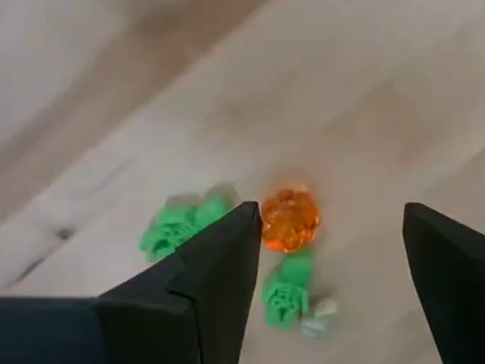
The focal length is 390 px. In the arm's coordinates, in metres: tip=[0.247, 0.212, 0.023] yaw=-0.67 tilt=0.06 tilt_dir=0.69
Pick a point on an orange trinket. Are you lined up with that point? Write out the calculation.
Orange trinket: pixel (290, 220)
Spot straight below the gripper: (328, 179)
Error right in the image ≈ -0.014 m
Error up in the image ≈ -0.013 m
Image right, in the arm's axes = (cos(yaw), sin(yaw)) = (cos(-0.67), sin(-0.67)) = (0.784, -0.621)
Image up, in the arm's axes = (-sin(yaw), cos(yaw)) = (0.621, 0.784)
Move = error right * image right + error up * image up = -0.014 * (0.784, -0.621) + (-0.013) * (0.621, 0.784) = (-0.019, -0.001) m
Goal = tip + move = (0.247, 0.212) + (-0.019, -0.001) = (0.228, 0.211) m
Distance to move = sqrt((-0.019)^2 + (-0.001)^2) = 0.019 m
Lined up (within 0.02 m)? 0.019 < 0.02, so yes
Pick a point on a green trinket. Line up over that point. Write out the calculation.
Green trinket: pixel (175, 228)
Spot straight below the gripper: (328, 179)
Error right in the image ≈ -0.057 m
Error up in the image ≈ -0.017 m
Image right, in the arm's axes = (cos(yaw), sin(yaw)) = (cos(-0.67), sin(-0.67)) = (0.784, -0.621)
Image up, in the arm's axes = (-sin(yaw), cos(yaw)) = (0.621, 0.784)
Move = error right * image right + error up * image up = -0.057 * (0.784, -0.621) + (-0.017) * (0.621, 0.784) = (-0.055, 0.022) m
Goal = tip + move = (0.247, 0.212) + (-0.055, 0.022) = (0.192, 0.234) m
Distance to move = sqrt((-0.055)^2 + 0.022^2) = 0.059 m
Lined up to begin with (within 0.02 m)? 0.059 >= 0.02, so no
